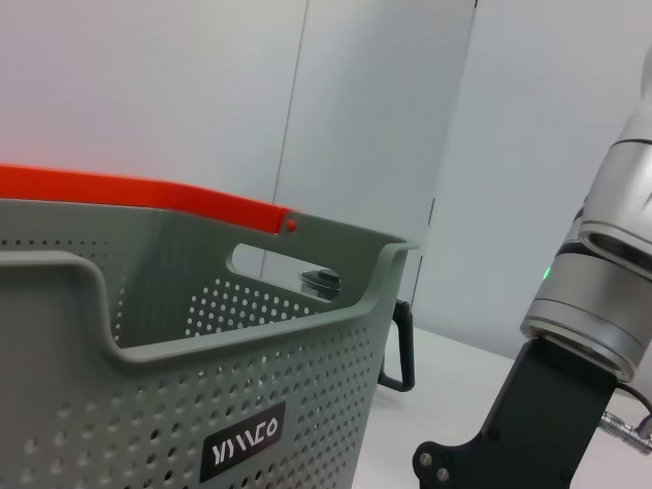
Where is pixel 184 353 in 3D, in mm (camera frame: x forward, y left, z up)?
(235, 53, -41)

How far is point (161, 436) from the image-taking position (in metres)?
0.247

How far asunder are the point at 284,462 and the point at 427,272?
0.742 metres

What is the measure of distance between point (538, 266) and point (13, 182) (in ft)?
2.459

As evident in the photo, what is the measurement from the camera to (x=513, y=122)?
3.188ft

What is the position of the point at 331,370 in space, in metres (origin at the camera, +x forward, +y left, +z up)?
(0.353, -0.003, -0.071)

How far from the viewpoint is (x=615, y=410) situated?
79.4 centimetres

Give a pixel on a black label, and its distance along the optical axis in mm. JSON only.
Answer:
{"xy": [245, 454], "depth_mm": 295}

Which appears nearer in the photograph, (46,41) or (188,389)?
(188,389)

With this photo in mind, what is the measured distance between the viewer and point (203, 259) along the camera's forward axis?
53.9cm

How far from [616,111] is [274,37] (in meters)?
0.528

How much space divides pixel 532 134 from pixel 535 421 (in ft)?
2.316

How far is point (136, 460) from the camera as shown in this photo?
0.786 feet

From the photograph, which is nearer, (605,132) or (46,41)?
(46,41)

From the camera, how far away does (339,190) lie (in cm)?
80.9

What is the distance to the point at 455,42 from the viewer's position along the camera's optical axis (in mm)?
980

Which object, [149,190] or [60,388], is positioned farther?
[149,190]

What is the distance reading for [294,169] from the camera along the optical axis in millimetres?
722
